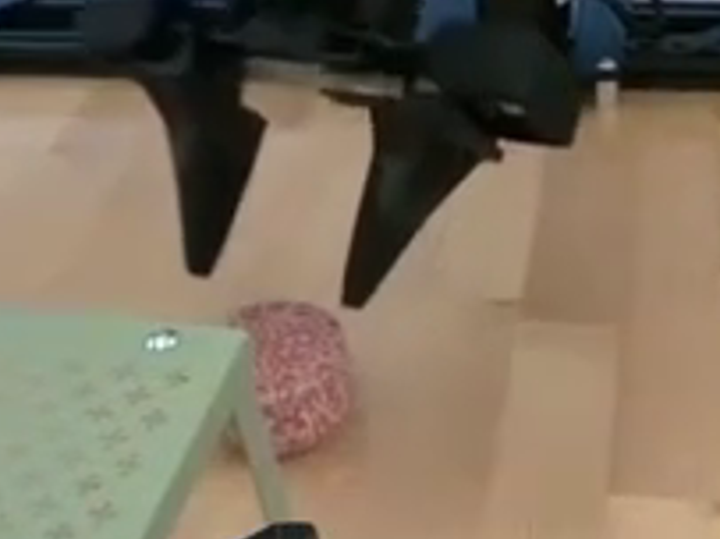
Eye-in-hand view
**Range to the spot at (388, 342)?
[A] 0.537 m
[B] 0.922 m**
[A]

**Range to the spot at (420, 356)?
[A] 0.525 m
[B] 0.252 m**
[A]

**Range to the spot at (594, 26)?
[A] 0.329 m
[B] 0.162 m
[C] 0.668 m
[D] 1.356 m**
[C]

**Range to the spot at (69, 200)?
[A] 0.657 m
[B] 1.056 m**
[A]

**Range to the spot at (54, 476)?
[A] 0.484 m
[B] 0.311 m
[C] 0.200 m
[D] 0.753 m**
[B]

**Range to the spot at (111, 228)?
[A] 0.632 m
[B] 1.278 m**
[A]

